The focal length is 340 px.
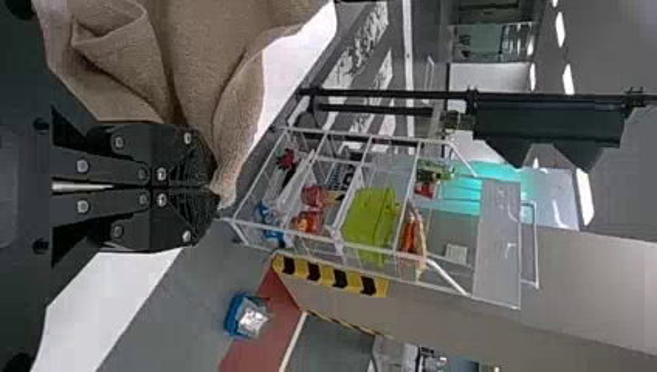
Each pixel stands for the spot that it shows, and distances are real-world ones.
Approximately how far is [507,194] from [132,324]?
1878mm

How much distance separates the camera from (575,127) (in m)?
1.785

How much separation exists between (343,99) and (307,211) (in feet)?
5.605

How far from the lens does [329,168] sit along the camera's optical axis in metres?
2.580

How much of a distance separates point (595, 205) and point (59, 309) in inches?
224.70

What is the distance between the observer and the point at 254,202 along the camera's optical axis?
189.8 cm

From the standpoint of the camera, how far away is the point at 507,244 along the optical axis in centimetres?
161.7

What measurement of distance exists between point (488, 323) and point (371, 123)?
2732 mm

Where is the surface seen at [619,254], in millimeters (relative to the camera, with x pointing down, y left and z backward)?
(408, -1655, -1932)

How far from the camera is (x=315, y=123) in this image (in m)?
2.600

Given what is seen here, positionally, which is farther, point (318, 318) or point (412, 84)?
point (412, 84)

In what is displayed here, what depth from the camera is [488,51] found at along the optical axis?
34.375 feet

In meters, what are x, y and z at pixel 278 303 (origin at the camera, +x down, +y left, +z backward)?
(0.881, 0.412, -2.496)

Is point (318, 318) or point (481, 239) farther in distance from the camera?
point (318, 318)

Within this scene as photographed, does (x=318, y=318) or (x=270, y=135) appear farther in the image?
(x=318, y=318)

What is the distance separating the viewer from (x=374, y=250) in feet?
4.779

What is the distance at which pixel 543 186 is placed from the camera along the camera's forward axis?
2.424m
